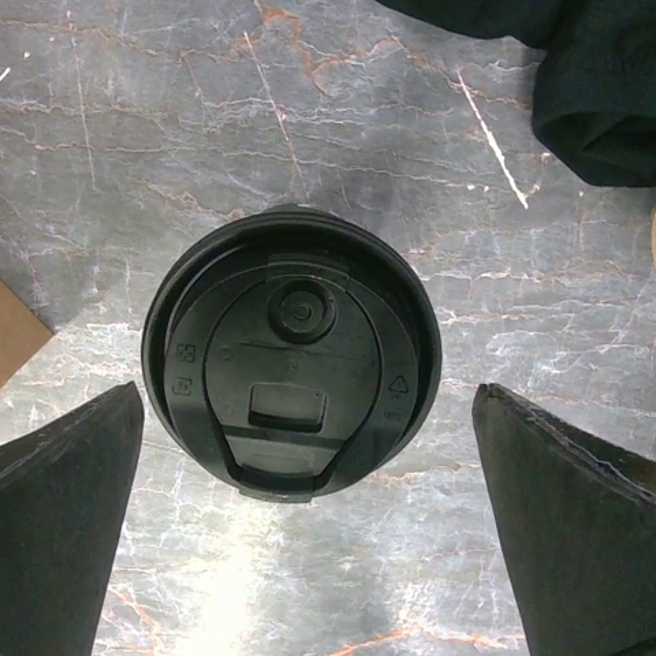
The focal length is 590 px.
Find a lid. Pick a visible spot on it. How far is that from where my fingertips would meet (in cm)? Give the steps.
Where the fingertips would meet: at (306, 396), depth ≈ 15.0 cm
Lid: at (293, 335), depth ≈ 15.9 cm
Ahead = object depth - fingertip depth = 15.9 - 15.0 = 0.9 cm
Right of the fingertips ≈ -0.4 cm
Down from the fingertips ≈ -1.5 cm
Total distance = √(ahead² + right² + down²) = √(0.9² + (-0.4)² + (-1.5)²) = 1.8 cm
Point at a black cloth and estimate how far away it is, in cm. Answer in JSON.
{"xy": [655, 64], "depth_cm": 20.6}
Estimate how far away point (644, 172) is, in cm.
23.4
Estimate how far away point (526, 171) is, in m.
0.263
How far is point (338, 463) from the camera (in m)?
0.173
